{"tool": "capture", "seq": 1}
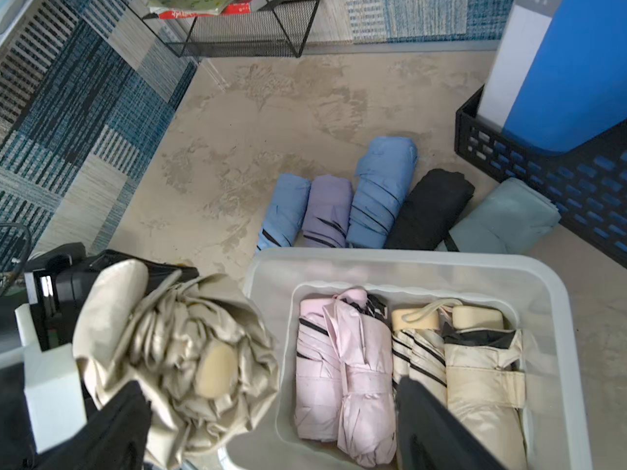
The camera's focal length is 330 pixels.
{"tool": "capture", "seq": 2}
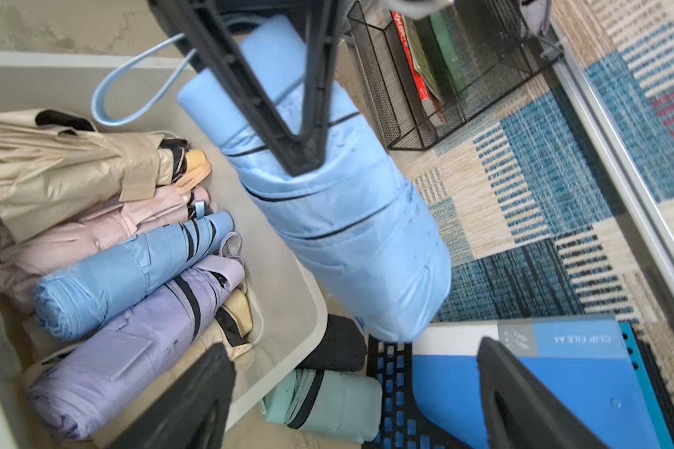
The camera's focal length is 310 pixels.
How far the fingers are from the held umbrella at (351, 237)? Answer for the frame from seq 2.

Close to 5.7 cm.

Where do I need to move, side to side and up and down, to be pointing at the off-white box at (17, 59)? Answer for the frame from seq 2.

The move is 24.4 cm left and 6.5 cm up.

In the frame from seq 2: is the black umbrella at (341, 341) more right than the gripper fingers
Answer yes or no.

No.

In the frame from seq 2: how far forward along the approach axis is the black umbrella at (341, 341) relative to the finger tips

Looks like 23.1 cm.

